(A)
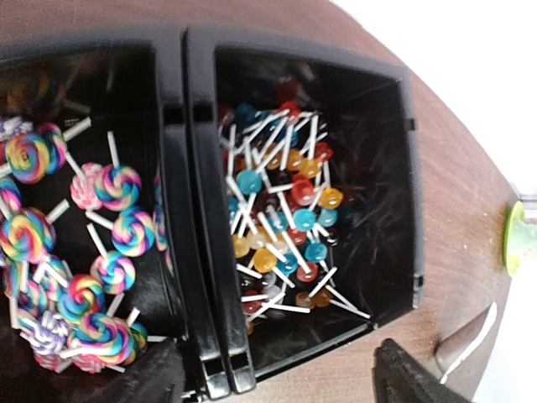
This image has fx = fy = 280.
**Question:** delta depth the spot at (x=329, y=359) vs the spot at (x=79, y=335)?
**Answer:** Approximately 11.3 cm.

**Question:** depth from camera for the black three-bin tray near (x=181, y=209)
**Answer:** Approximately 8.6 cm.

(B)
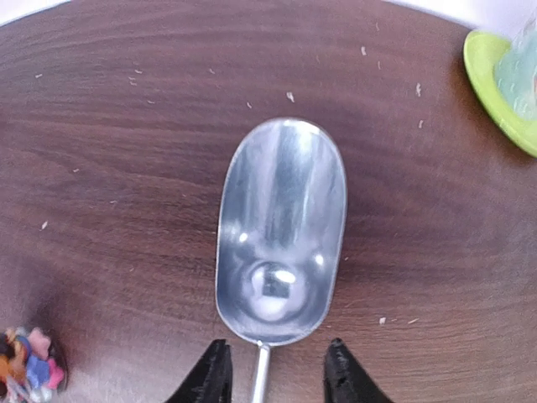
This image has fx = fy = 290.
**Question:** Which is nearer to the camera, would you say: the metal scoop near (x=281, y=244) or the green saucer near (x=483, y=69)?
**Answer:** The metal scoop.

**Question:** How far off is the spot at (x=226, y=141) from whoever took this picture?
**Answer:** Approximately 19.7 cm.

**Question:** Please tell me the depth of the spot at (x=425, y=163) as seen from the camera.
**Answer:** Approximately 19.4 cm.

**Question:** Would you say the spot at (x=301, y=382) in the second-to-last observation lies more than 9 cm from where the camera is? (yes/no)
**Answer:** Yes.

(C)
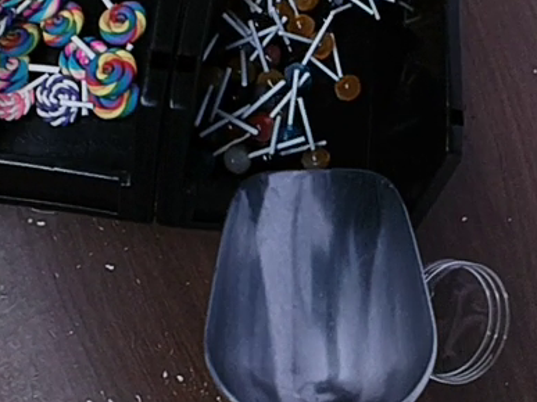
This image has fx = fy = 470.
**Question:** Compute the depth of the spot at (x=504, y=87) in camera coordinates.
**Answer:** Approximately 38.0 cm.

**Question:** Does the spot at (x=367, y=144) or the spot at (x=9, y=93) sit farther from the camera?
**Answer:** The spot at (x=367, y=144).

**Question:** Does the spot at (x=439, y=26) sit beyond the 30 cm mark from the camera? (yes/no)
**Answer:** No.

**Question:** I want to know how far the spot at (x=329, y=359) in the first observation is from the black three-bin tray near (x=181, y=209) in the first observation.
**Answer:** Approximately 20.2 cm.

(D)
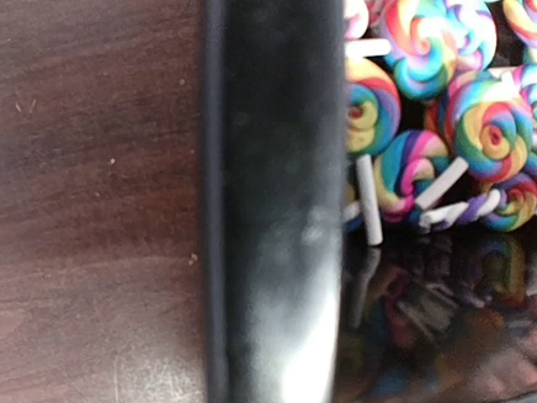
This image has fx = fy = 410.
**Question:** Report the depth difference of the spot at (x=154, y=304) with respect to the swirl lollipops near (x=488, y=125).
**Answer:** Approximately 7.0 cm.

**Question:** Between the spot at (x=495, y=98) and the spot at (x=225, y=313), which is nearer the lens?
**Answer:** The spot at (x=225, y=313).

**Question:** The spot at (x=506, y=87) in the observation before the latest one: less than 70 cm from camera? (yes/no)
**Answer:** Yes.

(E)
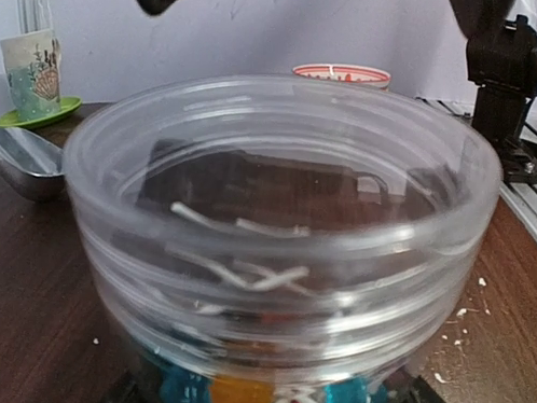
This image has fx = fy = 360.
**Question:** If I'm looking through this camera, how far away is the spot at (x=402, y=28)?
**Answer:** Approximately 52.4 cm.

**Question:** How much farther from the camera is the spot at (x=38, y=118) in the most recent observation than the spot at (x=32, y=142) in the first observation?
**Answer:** 36.7 cm.

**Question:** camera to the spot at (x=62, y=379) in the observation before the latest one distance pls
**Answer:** Approximately 15.0 cm.

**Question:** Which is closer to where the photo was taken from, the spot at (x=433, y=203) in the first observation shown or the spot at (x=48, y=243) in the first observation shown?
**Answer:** The spot at (x=48, y=243) in the first observation shown.

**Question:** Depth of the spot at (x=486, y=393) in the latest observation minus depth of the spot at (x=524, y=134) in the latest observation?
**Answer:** Approximately -28.9 cm.

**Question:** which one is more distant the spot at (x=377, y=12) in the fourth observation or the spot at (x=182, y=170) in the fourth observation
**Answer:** The spot at (x=182, y=170) in the fourth observation.

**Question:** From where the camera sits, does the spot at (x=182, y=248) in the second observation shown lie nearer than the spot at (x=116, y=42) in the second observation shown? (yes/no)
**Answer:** Yes.

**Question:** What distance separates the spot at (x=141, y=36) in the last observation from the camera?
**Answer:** Approximately 56.4 cm.

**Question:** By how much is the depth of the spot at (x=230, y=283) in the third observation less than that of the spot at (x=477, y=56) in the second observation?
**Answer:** 9.2 cm.

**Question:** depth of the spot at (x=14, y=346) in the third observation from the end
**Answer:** Approximately 25.4 cm.

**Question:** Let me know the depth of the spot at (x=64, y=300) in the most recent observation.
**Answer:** Approximately 17.8 cm.

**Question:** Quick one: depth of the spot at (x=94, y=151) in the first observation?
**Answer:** Approximately 13.3 cm.

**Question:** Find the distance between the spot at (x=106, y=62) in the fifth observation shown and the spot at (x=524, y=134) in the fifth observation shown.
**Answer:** Approximately 70.0 cm.

